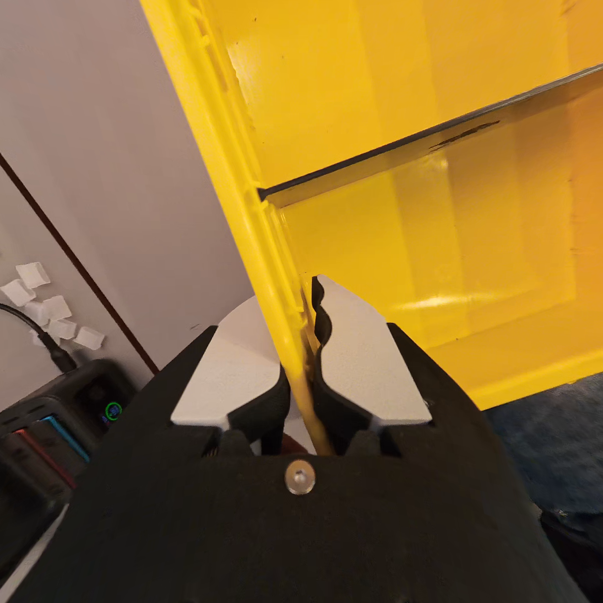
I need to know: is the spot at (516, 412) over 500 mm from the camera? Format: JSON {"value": false}
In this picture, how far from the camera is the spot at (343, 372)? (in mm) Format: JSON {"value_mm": 75}
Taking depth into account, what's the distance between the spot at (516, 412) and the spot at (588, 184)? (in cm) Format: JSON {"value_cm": 21.8}
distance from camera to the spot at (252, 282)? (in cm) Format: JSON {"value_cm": 7.3}
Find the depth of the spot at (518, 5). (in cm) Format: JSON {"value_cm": 13.1}
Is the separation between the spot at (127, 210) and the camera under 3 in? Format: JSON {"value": false}
